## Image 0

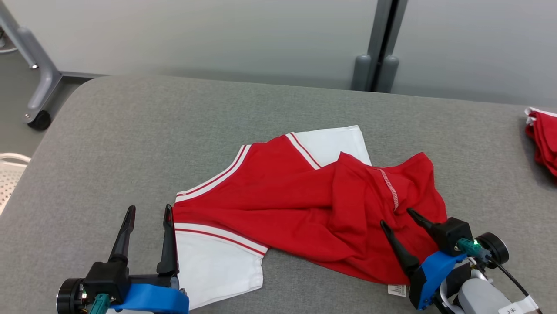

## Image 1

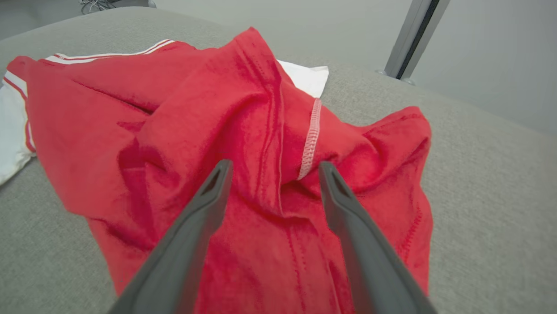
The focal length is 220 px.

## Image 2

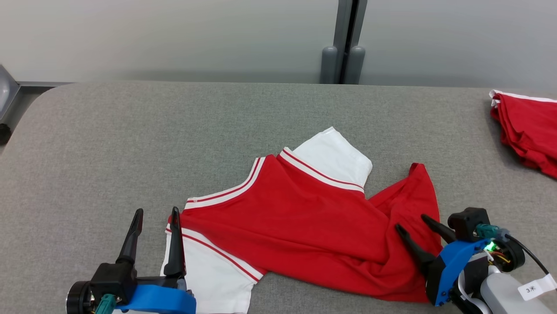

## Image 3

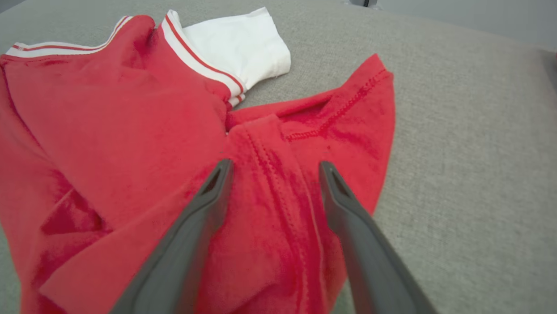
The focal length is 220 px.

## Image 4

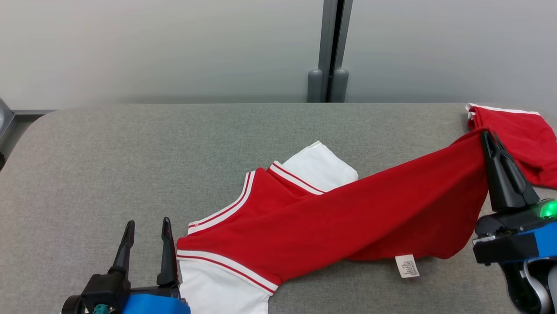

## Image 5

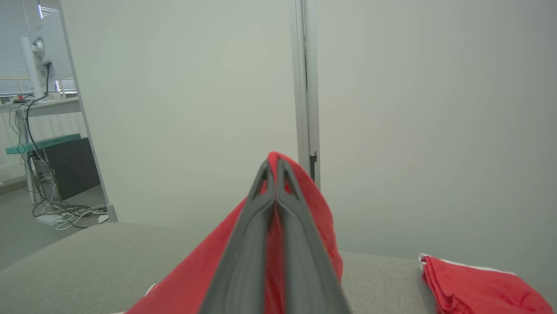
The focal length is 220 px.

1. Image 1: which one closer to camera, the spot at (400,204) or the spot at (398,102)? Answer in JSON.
{"answer": "spot at (400,204)"}
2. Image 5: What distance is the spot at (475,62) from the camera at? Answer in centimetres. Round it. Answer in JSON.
{"answer_cm": 48}
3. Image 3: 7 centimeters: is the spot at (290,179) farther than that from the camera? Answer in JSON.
{"answer": true}
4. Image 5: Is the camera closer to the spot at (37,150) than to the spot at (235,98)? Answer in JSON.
{"answer": false}
